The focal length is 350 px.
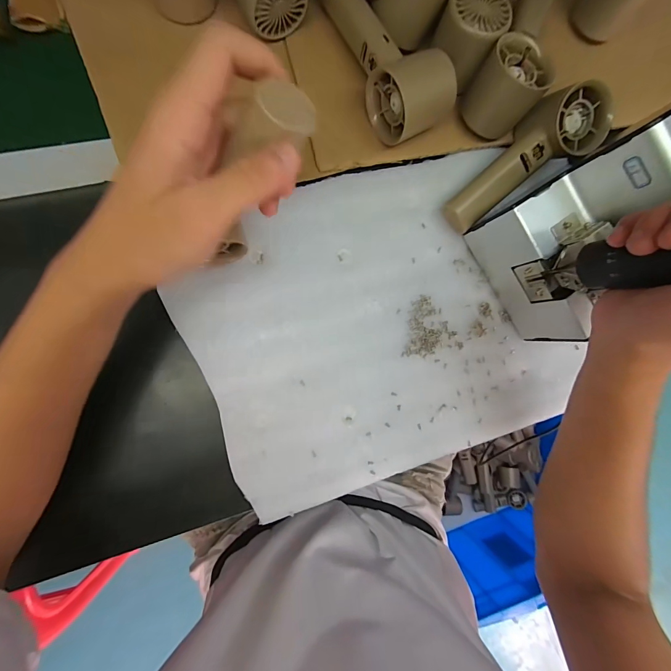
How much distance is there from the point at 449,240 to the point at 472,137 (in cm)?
10.2

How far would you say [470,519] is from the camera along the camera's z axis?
1.116 meters

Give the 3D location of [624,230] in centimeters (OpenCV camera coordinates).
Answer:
(17.2, -6.2, 20.7)

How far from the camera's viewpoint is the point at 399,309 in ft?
1.078

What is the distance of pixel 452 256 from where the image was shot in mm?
339

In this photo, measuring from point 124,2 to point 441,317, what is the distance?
1.327 ft

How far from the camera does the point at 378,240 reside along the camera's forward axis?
32.6 cm

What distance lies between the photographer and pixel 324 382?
321mm

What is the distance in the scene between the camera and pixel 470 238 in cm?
33.8

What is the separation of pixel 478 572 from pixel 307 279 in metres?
1.050

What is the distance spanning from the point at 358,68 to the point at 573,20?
25.8 centimetres

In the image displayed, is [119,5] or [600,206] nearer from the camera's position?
[600,206]

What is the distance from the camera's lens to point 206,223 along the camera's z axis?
153 millimetres

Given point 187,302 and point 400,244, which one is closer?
point 187,302

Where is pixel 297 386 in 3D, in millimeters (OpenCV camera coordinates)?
(-34, 46, 316)

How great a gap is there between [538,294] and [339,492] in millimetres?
246

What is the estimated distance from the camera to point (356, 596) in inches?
11.57

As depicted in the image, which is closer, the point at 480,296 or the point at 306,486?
the point at 306,486

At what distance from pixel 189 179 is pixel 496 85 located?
0.282 metres

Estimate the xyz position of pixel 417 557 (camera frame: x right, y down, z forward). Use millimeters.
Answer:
(95, 255, 400)

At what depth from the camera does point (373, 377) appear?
32.7 cm
